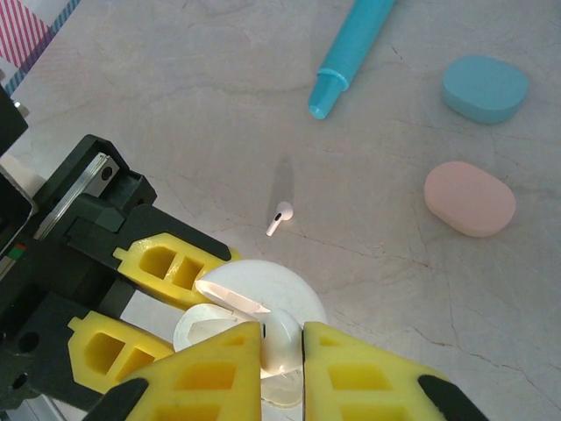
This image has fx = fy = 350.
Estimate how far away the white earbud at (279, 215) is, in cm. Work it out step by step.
True size ≈ 2.8 cm
Endpoints: (267, 228), (290, 205)
Size in the image = sqrt((290 - 267)^2 + (228 - 205)^2) = 33 px
Depth = focal length * true size / size in the image = 350 * 2.8 / 33 = 29.7 cm
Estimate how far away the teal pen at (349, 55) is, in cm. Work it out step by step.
True size ≈ 3.1 cm
Endpoints: (331, 46), (361, 62)
Size in the image = sqrt((361 - 331)^2 + (62 - 46)^2) = 34 px
Depth = focal length * true size / size in the image = 350 * 3.1 / 34 = 31.9 cm
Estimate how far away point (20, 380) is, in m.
0.123
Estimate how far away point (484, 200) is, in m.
0.230
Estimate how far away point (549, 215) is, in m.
0.235
